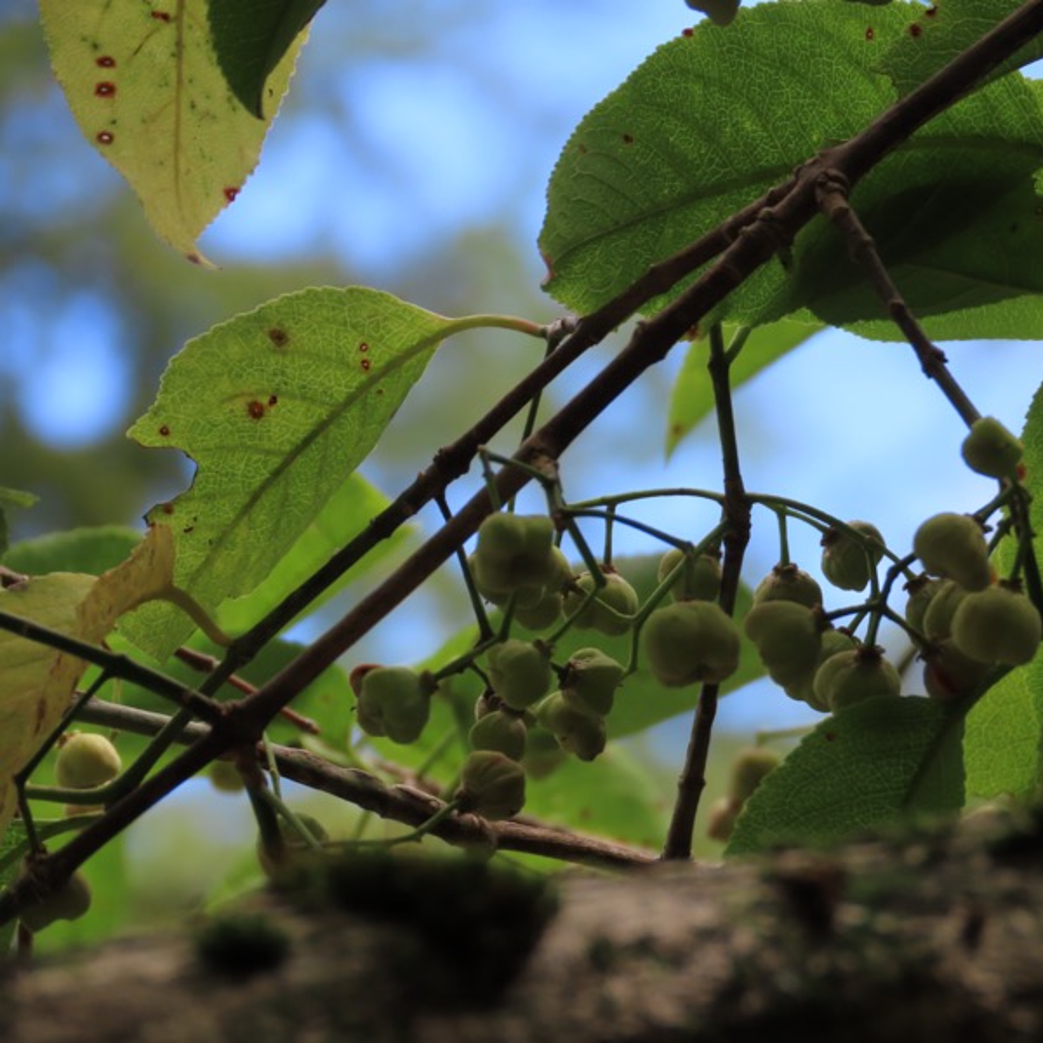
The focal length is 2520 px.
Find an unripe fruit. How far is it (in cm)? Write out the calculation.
Position in the image: (690, 644)
Opposite edges: (642, 642), (737, 645)
Apparent size = sqrt((737 - 642)**2 + (645 - 642)**2) = 95 px
Real size ~ 1.1 cm
Depth = focal length * real size / apparent size = 2520 * 1.1 / 95 = 29.2 cm
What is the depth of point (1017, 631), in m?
0.265
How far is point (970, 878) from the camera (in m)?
0.197
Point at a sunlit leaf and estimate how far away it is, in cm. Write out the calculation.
Position in the image: (272, 431)
Opposite edges: (129, 637), (372, 292)
Apparent size = sqrt((372 - 129)**2 + (637 - 292)**2) = 422 px
Real size ~ 5.4 cm
Depth = focal length * real size / apparent size = 2520 * 5.4 / 422 = 32.2 cm
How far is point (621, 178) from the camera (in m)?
0.317
